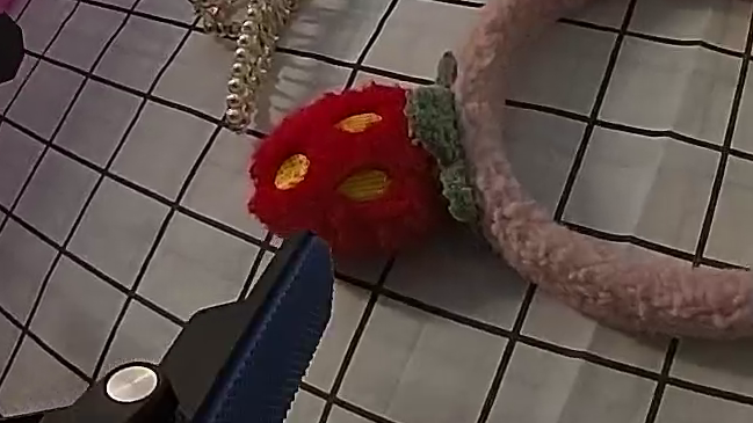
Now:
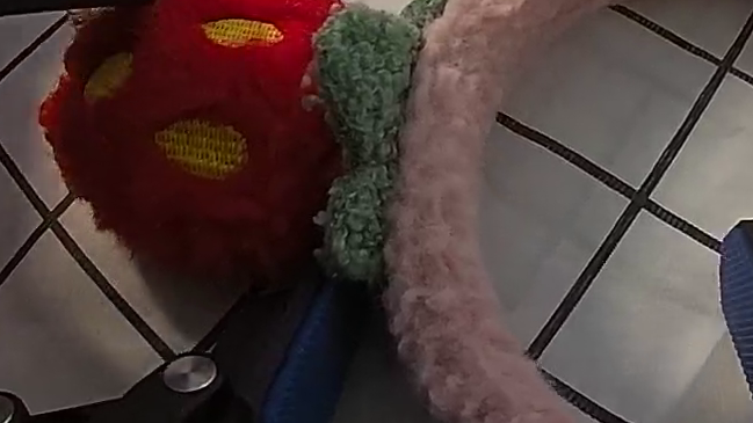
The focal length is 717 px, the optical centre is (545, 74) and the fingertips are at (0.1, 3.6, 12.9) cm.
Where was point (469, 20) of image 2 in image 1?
[471, 74]
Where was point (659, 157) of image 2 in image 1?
[597, 94]
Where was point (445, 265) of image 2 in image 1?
[506, 193]
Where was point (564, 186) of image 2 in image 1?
[550, 124]
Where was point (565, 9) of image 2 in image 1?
[518, 45]
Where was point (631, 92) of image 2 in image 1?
[572, 63]
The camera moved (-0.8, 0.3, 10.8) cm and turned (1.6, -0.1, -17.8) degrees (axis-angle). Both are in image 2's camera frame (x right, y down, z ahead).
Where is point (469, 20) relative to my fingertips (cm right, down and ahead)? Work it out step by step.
Same point in image 1: (471, 74)
Lens distortion: too large to triangulate
Depth by eye ≈ 11.6 cm
Right of the camera = (x − centre x) × depth / focal length = (469 − 545) × 11.6 / 717 = -1.2 cm
Down from the camera = (y − centre y) × depth / focal length = (20 − 74) × 11.6 / 717 = -0.9 cm
Offset = (right, down, depth) − fingertips = (-1.2, -0.9, 11.6) − (0.1, 3.6, 12.9) = (-1.3, -4.5, -1.3) cm
Between the fingers? no
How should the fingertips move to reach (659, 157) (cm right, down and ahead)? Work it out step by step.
Same point in image 1: (597, 94)
Lens distortion: small
Without the rotation = (597, 94) rotated by (-1.6, 0.1, 17.8) degrees = (587, 129)
Disparity in x = 587 − 659 = -72 px
Pixels from centre = 587 − 545 = 42 px
Depth = (focal length × move right − pixels from centre × move ahead) / disparity = (717 × (-0.8) − 42 × 10.8) / (-72) = (-573.6 − 453.6) / (-72) = -1027.2 / (-72) = 14.3 cm
Right of the camera = (x − centre x) × depth / focal length = (659 − 545) × 14.3 / 717 = 2.3 cm
Down from the camera = (y − centre y) × depth / focal length = (157 − 74) × 14.3 / 717 = 1.7 cm
Offset = (right, down, depth) − fingertips = (2.3, 1.7, 14.3) − (0.1, 3.6, 12.9) = (2.2, -1.9, 1.4) cm
Between the fingers? no
